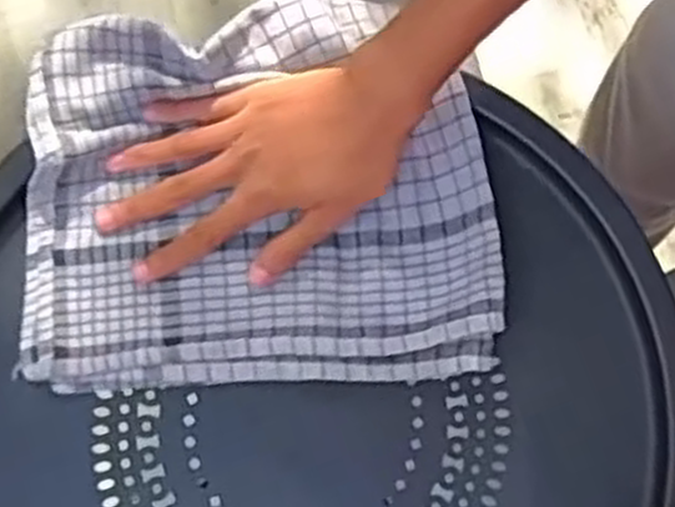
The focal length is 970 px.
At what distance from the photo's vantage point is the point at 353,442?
57.3cm

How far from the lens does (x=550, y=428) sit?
57.1cm

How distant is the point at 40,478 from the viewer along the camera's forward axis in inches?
22.38

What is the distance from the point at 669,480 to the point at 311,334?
0.22 metres

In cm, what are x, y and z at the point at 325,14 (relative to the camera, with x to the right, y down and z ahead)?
(-0.7, -14.2, 57.1)

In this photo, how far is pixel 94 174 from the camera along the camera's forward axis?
58.4 centimetres

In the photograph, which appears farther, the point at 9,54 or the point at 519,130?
the point at 9,54

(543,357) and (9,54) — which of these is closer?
(543,357)

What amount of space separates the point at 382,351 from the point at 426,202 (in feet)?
0.30

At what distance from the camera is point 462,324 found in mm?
559

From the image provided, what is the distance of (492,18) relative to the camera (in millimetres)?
498

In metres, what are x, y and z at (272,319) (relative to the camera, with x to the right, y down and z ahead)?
(-0.037, 0.038, 0.577)

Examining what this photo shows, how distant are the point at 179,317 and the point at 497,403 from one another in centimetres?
19.2

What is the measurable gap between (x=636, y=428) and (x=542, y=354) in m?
0.07

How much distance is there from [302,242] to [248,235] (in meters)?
0.04

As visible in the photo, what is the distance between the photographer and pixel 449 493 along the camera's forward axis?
56.7 centimetres

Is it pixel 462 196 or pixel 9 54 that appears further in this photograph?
pixel 9 54

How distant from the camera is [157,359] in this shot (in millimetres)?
572

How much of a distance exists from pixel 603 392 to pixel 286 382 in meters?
0.19

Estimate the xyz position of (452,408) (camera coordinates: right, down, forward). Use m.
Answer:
(0.067, 0.091, 0.573)

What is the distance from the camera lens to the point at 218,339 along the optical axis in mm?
573
